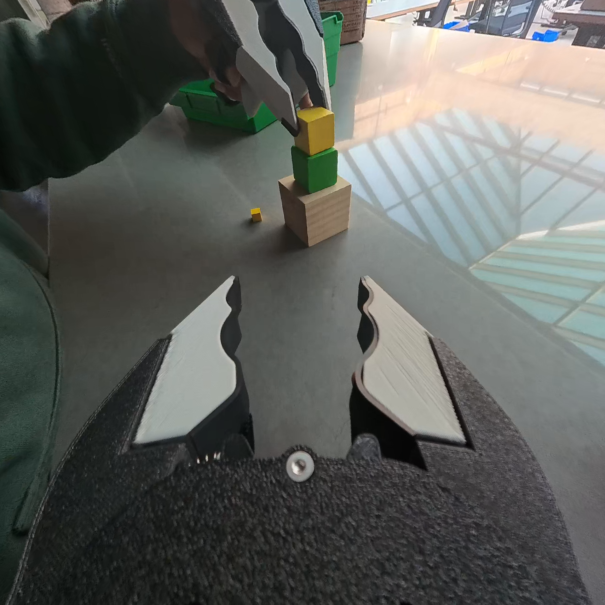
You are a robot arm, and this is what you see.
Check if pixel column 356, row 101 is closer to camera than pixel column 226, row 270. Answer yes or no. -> No
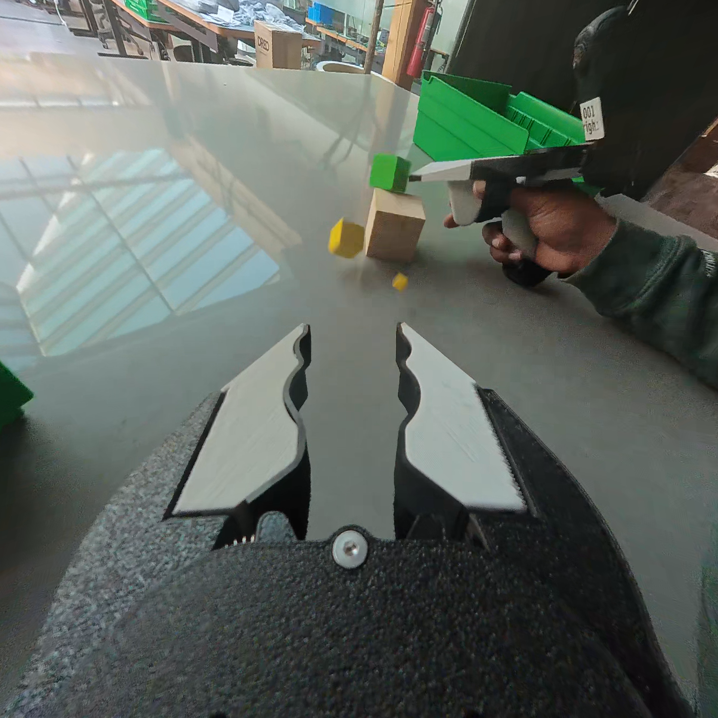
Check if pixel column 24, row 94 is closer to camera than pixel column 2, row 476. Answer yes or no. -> No
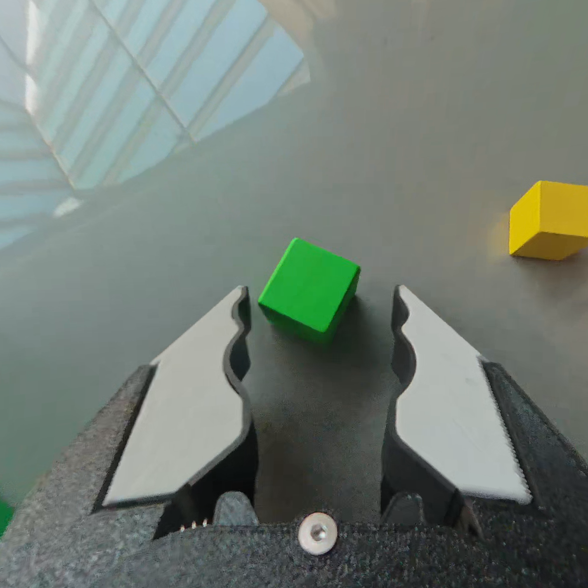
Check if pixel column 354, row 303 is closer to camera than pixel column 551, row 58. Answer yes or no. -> Yes
